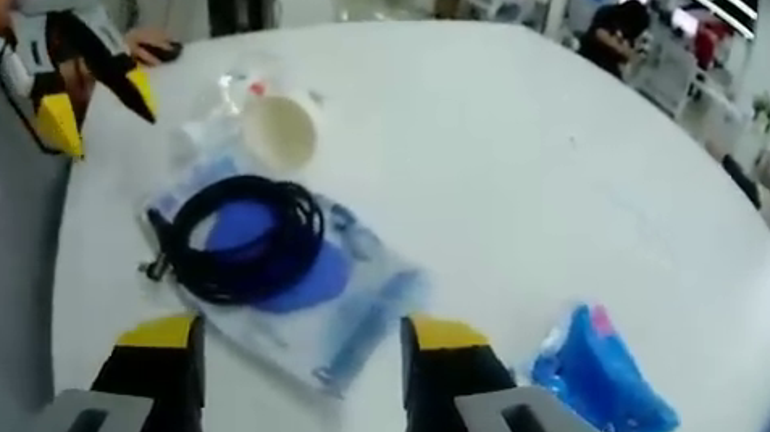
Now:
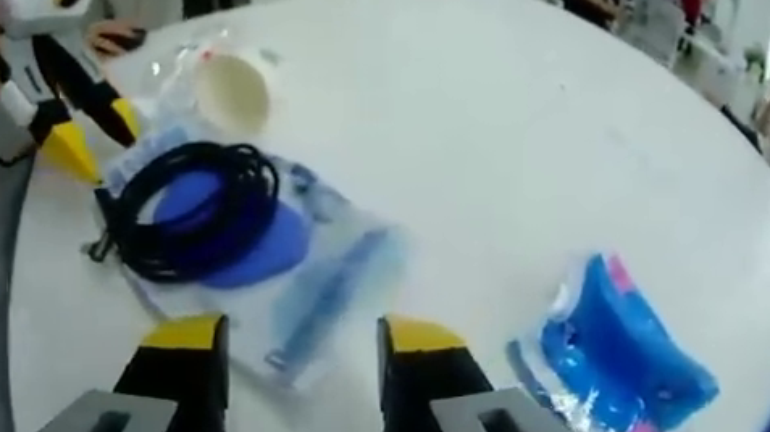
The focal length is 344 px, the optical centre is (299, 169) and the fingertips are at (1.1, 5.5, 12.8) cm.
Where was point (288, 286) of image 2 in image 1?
[332, 314]
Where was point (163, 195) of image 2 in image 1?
[214, 222]
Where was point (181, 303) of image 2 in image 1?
[237, 324]
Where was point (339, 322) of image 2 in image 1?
[376, 346]
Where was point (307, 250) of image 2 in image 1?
[348, 284]
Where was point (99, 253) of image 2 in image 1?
[156, 273]
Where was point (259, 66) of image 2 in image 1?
[307, 108]
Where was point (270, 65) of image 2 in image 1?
[316, 105]
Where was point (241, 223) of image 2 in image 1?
[289, 256]
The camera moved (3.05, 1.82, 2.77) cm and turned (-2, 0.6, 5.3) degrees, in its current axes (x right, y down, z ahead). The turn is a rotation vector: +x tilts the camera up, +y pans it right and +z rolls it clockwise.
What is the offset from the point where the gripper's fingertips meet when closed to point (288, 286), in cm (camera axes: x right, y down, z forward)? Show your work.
In image 1: (332, 314)
Lens distortion: too large to triangulate
Estimated depth ≈ 16.6 cm
Right of the camera ≈ -0.6 cm
Down from the camera ≈ 5.9 cm
Offset = (right, down, depth) - fingertips = (-0.6, 5.9, 16.6) - (1.1, 5.5, 12.8) = (-1.7, 0.4, 3.8) cm
Between the fingers? no
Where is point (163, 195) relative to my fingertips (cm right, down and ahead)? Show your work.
In image 1: (214, 222)
Lens distortion: too large to triangulate
Estimated depth ≈ 22.1 cm
Right of the camera ≈ -9.2 cm
Down from the camera ≈ 1.8 cm
Offset = (right, down, depth) - fingertips = (-9.2, 1.8, 22.1) - (1.1, 5.5, 12.8) = (-10.3, -3.7, 9.3) cm
Between the fingers? no
